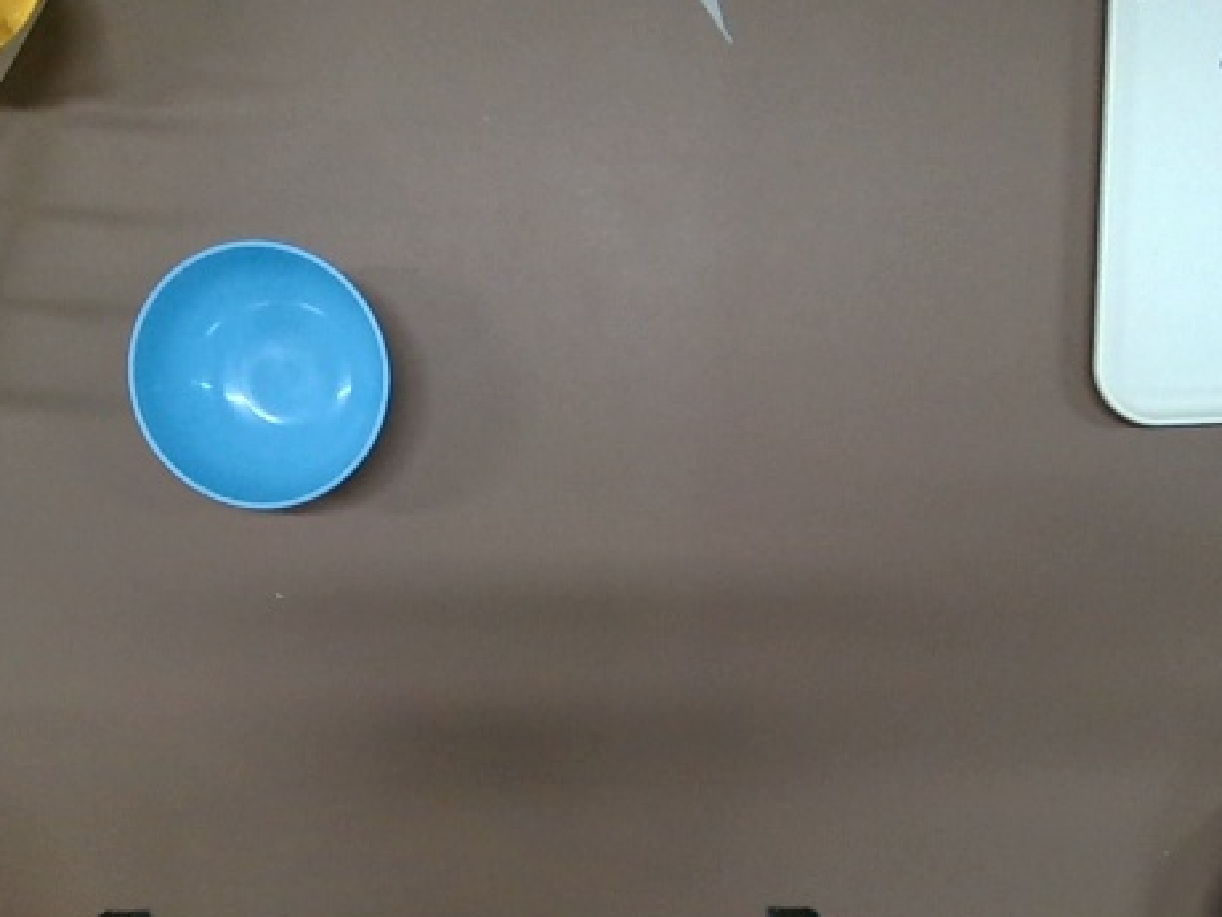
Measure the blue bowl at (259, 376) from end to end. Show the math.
True span: about 13.8 cm
Endpoints: (260, 240), (260, 511)
Apparent span = 511 - 240 = 271 px
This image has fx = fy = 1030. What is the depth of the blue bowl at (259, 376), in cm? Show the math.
Distance = focal length * true span / apparent span = 1030 * 13.8 / 271 = 52.5 cm
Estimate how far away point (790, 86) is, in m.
0.53
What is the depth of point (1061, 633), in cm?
56.7
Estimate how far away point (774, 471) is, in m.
0.56
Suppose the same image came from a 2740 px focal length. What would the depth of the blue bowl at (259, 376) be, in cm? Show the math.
Distance = focal length * true span / apparent span = 2740 * 13.8 / 271 = 139.5 cm
